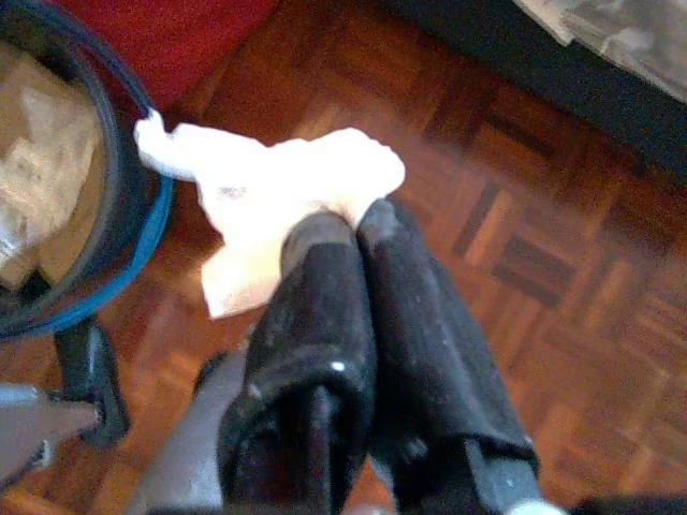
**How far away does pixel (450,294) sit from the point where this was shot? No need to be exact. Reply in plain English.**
Looks like 6 cm.

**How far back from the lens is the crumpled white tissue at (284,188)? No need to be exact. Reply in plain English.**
It's roughly 10 cm from the lens.

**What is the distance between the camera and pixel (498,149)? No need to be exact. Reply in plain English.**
That's 67 cm.

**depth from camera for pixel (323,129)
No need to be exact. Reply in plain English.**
The camera is 65 cm from pixel (323,129).

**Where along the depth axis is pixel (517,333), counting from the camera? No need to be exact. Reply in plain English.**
Depth: 70 cm.

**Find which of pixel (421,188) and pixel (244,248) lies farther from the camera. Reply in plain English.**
I'd go with pixel (421,188).

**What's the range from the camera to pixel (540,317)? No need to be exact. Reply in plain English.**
Roughly 70 cm from the viewpoint.

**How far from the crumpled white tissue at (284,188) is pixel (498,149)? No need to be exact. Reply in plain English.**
I get 65 cm.

